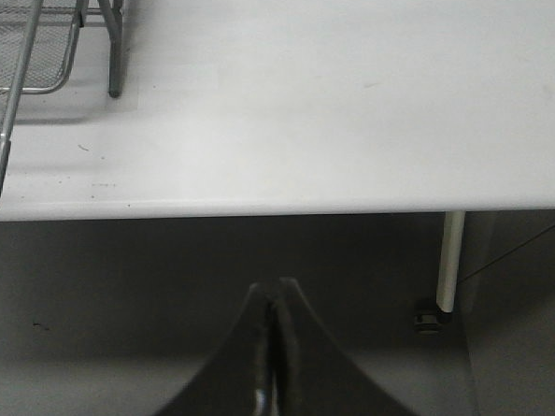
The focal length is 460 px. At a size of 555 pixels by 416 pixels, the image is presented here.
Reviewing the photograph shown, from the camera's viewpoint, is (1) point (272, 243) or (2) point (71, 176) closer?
(2) point (71, 176)

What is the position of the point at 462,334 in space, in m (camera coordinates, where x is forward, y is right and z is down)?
(1.082, 0.423, 0.288)

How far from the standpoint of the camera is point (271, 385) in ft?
0.252

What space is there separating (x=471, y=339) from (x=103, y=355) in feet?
2.621

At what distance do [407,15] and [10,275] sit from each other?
1072 mm

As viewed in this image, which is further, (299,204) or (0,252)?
(0,252)

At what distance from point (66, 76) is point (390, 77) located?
292 mm

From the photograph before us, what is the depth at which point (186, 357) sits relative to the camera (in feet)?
3.496

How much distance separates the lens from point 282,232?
99.2 centimetres

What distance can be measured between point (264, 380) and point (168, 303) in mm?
1084

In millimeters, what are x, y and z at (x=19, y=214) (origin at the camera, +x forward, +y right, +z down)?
(386, -217, 5)

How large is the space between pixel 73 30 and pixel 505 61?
15.69 inches

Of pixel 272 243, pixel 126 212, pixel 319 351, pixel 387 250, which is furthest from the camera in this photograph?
pixel 387 250

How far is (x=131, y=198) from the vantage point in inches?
15.37

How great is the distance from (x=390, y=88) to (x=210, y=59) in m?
0.176

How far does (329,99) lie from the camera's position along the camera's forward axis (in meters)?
0.434

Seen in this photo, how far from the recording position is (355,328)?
1083mm

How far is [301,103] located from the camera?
1.416 ft

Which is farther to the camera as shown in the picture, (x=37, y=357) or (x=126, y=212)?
(x=37, y=357)

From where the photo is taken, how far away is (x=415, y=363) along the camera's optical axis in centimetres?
105.3

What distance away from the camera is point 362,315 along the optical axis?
3.578ft

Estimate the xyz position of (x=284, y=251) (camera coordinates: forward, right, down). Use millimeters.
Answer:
(1073, 16, 102)

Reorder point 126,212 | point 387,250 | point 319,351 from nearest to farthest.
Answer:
1. point 319,351
2. point 126,212
3. point 387,250
